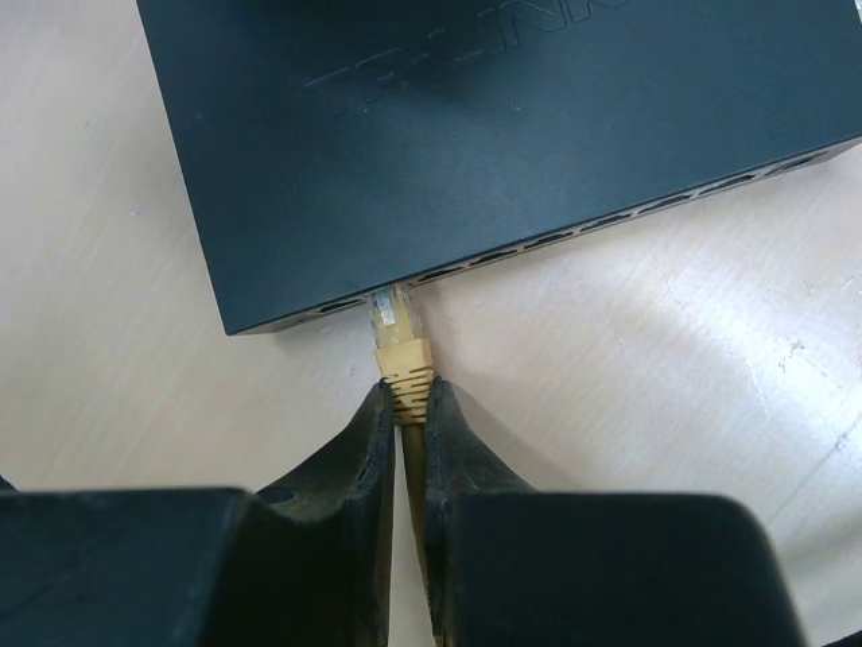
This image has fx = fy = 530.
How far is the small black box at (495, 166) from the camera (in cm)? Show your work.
Real span ≈ 15.0 cm
Edge pixels: (182, 166), (796, 166)
Span in the image = 796 - 182 = 614 px
Distance from the camera = focal length × real span / span in the image = 530 × 15.0 / 614 = 12.9 cm
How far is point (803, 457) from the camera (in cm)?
13.3
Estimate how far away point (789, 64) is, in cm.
11.0
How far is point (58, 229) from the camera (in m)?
0.17
